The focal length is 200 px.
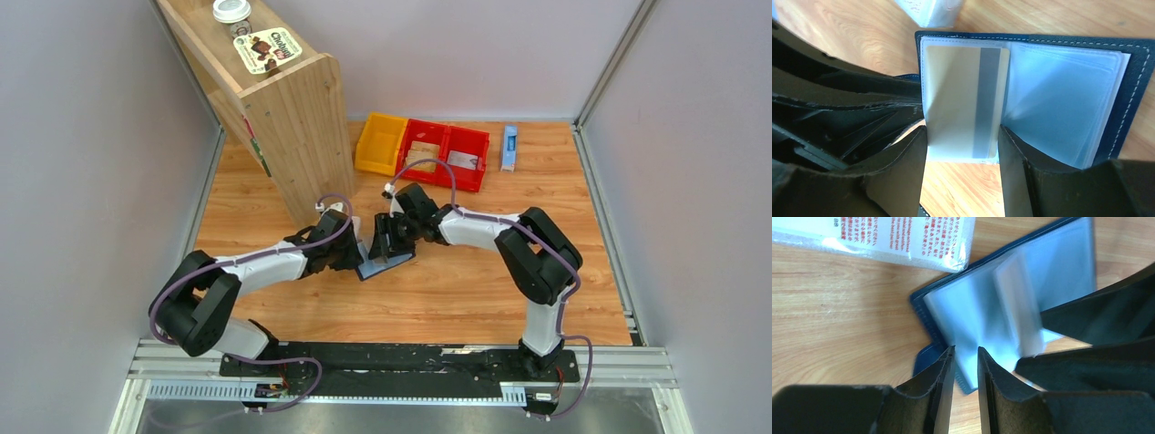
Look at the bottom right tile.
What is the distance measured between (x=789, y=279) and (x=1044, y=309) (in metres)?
0.175

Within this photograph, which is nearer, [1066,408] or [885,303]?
[1066,408]

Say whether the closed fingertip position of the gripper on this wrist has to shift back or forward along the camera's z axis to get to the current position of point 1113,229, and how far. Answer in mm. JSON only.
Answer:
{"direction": "forward", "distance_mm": 29}

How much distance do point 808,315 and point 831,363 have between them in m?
0.034

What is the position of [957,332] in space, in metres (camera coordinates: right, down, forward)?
(-0.007, 0.004, 0.149)

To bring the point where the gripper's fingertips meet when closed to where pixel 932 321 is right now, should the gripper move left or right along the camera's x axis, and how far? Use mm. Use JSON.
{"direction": "left", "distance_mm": 23}

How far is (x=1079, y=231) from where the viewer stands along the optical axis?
0.506 ft

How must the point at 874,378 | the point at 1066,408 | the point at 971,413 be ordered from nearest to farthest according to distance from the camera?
the point at 1066,408 < the point at 874,378 < the point at 971,413

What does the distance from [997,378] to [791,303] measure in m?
0.119

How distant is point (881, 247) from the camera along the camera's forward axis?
0.295 ft

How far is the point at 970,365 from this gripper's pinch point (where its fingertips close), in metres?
0.020

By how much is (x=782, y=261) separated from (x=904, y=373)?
0.096m

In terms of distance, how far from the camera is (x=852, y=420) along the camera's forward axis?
0.030 m

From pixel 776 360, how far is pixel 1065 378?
17.0 centimetres

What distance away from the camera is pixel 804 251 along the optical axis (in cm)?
10.2

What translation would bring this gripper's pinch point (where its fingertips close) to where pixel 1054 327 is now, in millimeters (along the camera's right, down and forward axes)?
(75, -18, 16)

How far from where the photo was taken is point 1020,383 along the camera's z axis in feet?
0.263

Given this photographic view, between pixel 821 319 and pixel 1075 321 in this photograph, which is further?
pixel 1075 321

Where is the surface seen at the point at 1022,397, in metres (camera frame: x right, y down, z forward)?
(0.019, 0.023, 0.065)

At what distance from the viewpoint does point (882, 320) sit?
129 millimetres

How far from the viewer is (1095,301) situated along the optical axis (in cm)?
13.8

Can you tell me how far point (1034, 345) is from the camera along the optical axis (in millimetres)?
152

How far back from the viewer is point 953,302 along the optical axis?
141 millimetres

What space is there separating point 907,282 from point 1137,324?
0.159 meters

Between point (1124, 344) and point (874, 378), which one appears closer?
point (1124, 344)

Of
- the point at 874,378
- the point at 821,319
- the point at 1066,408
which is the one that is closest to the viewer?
the point at 1066,408

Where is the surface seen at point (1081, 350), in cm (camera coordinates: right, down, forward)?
(6.2, 1.2, 10.5)
